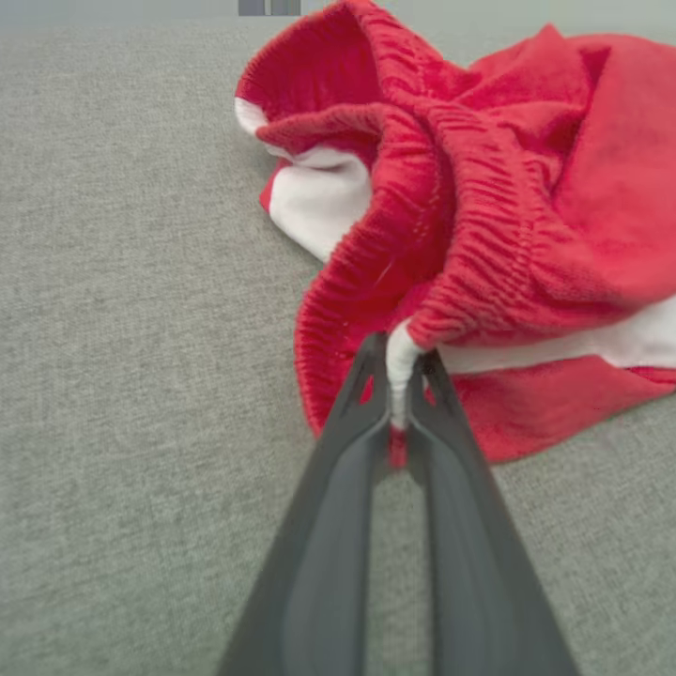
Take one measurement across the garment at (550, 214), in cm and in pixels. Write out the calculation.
Physical size ≈ 12.9 cm
Edges: (519, 456), (574, 38)
Apparent size = √((574 - 519)² + (456 - 38)²) = 422 px
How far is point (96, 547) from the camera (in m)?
0.098
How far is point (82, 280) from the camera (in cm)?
13.7
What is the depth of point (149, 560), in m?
0.098
